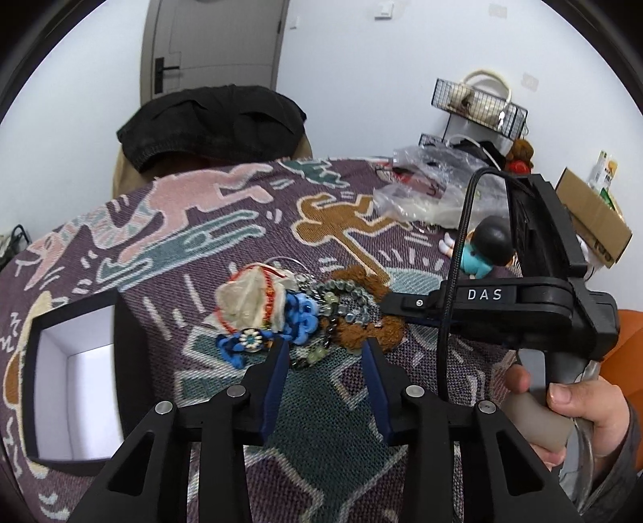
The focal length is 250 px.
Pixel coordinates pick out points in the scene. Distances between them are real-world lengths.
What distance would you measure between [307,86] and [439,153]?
3.740ft

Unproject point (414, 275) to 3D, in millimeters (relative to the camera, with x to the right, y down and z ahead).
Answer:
(104, -5, 272)

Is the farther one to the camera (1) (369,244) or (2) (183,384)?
(1) (369,244)

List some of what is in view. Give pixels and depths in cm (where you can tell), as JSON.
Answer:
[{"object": "wire rack", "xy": [478, 104]}, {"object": "crumpled clear plastic bag", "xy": [434, 188]}, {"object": "brown bead bracelet", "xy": [362, 334]}, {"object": "dark jacket", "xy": [217, 120], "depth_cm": 45.9}, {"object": "blue-clad doll", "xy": [486, 249], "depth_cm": 24.9}]

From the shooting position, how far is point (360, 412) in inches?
6.26

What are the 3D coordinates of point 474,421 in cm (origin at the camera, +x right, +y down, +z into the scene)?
(4.8, 4.5, 5.9)

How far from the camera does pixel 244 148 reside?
495 mm

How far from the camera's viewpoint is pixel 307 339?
181mm

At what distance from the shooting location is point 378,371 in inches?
3.53

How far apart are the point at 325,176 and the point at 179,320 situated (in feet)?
1.160

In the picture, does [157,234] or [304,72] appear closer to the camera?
[157,234]

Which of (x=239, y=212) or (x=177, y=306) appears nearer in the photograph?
(x=177, y=306)

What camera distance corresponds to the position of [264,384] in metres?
0.079

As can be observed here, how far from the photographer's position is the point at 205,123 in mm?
448

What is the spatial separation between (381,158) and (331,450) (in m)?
0.635

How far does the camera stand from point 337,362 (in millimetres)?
187

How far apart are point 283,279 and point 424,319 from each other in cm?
11.5

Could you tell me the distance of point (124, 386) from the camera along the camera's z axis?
0.095m
